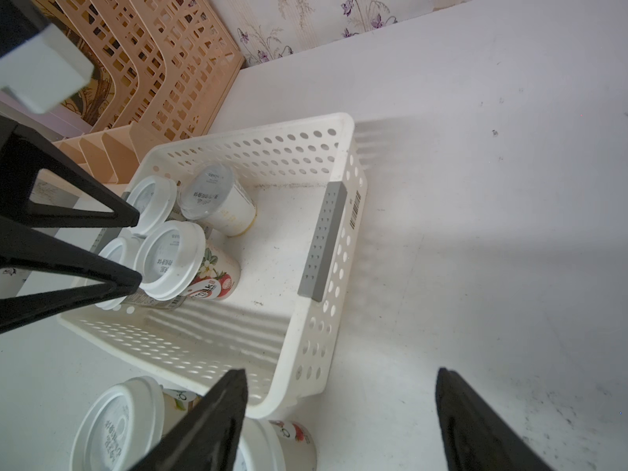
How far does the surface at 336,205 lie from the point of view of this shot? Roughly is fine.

0.19 meters

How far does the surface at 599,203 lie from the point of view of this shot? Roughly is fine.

0.18 meters

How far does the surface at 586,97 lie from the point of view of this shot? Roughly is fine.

0.21 meters

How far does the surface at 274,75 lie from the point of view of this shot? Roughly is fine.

0.48 meters

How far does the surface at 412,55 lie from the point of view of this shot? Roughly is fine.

0.34 meters

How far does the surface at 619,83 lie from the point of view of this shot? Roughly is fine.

0.20 meters

